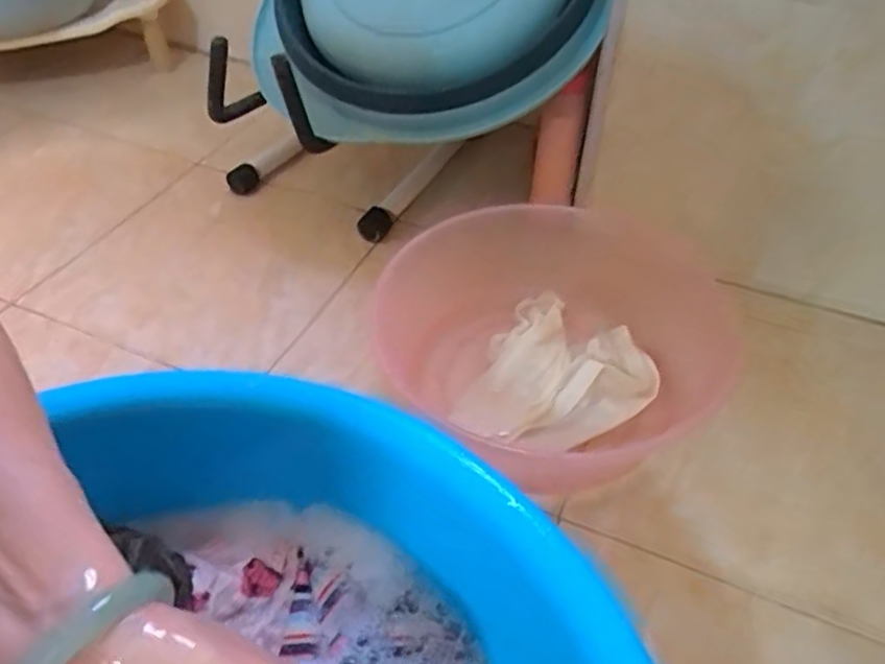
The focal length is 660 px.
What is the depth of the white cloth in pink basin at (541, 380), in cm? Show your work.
Edges: (491, 339), (644, 408)
Real span: about 15.2 cm
Span in the image = sqrt((644 - 491)^2 + (408 - 339)^2) = 168 px
Depth = focal length * real span / span in the image = 660 * 15.2 / 168 = 59.7 cm
